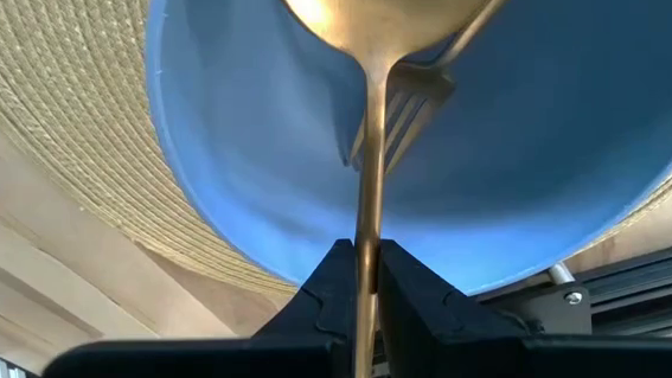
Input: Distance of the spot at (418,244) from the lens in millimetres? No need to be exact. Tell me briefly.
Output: I'd estimate 172 mm.
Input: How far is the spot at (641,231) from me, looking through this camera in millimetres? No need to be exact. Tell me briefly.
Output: It's about 252 mm away.
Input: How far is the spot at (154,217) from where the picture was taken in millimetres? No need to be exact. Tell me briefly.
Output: 220 mm or so.
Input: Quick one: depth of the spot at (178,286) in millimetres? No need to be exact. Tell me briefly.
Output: 261 mm from the camera.
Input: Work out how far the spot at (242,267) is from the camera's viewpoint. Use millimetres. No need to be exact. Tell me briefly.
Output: The camera is 250 mm from the spot at (242,267).
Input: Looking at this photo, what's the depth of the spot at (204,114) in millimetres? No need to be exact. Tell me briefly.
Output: The spot at (204,114) sits about 124 mm away.
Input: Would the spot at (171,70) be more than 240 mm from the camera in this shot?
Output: No
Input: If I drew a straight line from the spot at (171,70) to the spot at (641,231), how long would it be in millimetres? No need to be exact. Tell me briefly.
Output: About 293 mm, straight-line.
